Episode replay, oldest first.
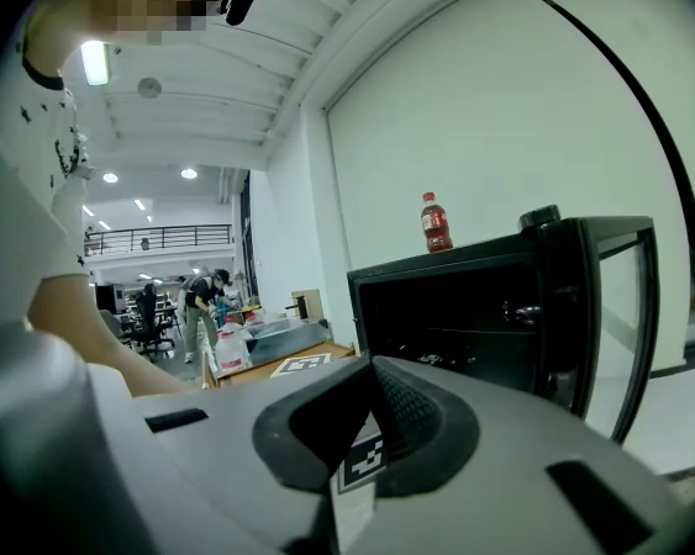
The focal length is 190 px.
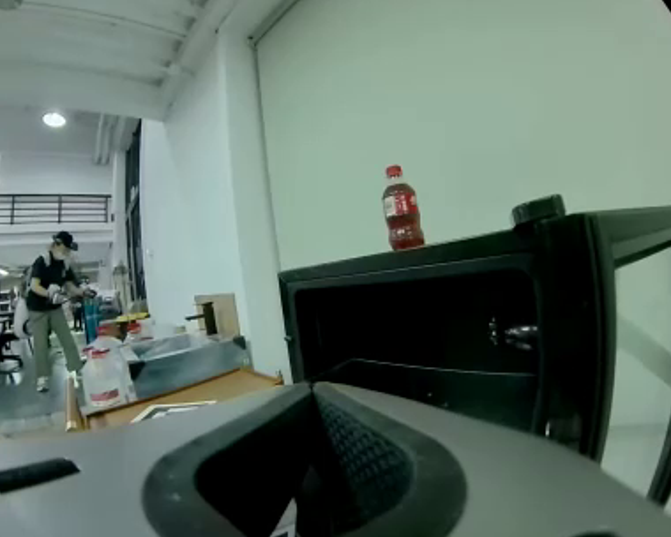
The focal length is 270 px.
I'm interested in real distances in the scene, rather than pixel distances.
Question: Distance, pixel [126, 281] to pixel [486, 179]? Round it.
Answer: 18 feet.

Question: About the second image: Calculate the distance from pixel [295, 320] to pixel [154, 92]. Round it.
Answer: 9 feet.

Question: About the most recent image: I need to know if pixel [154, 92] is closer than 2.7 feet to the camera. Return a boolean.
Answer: False

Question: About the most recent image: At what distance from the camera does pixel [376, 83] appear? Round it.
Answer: 3 feet.

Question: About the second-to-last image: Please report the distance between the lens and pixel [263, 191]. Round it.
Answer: 7 feet.

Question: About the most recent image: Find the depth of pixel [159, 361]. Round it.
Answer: 3 feet.

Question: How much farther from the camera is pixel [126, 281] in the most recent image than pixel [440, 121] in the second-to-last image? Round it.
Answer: 12 feet.

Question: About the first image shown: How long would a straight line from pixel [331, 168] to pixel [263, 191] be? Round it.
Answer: 5 feet.

